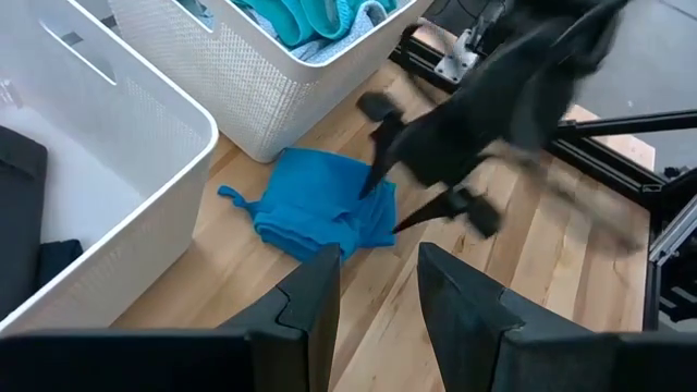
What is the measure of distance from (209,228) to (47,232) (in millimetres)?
155

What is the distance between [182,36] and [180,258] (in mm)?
237

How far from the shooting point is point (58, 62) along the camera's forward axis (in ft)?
0.985

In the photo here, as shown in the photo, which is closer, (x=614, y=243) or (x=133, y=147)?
(x=133, y=147)

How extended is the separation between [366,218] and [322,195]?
0.204 feet

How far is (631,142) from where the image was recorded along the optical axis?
712mm

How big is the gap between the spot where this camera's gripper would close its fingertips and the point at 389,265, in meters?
0.351

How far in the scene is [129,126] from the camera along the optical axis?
31.1 centimetres

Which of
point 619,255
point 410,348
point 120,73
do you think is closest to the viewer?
point 120,73

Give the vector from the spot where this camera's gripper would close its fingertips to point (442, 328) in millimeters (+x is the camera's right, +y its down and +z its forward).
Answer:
(12, 12, -25)

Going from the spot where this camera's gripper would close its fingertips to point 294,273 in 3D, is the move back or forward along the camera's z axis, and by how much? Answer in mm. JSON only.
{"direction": "back", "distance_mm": 29}

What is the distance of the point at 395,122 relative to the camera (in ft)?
1.154

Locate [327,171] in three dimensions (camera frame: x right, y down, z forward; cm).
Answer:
(-3.2, -3.7, 47.1)

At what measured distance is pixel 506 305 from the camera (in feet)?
0.218

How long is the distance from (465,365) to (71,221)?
1.423ft

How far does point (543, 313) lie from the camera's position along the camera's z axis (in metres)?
0.064

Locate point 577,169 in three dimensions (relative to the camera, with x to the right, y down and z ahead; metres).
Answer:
(0.412, -0.054, 0.637)

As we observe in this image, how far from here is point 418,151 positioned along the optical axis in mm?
283

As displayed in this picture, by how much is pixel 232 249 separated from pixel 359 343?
0.599 feet

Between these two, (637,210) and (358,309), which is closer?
(358,309)

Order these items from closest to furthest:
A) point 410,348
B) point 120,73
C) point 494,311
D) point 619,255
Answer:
point 494,311 → point 120,73 → point 410,348 → point 619,255

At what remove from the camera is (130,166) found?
36.9cm

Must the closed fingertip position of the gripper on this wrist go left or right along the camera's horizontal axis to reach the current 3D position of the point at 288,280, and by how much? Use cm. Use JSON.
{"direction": "left", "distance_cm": 2.4}

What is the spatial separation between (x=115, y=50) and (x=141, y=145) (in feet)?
0.324

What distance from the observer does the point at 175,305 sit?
0.371 metres

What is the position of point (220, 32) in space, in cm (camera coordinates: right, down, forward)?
(-11.8, -15.1, 31.6)
